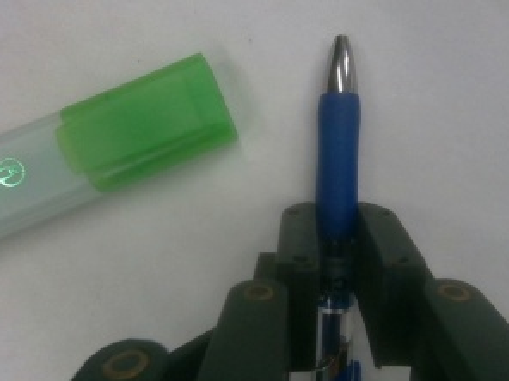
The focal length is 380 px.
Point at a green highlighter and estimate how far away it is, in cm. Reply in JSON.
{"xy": [116, 138], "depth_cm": 9.5}
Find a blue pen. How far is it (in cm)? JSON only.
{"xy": [336, 374], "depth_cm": 8.7}
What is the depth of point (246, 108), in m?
0.110
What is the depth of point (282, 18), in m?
0.108
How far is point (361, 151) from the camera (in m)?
0.112
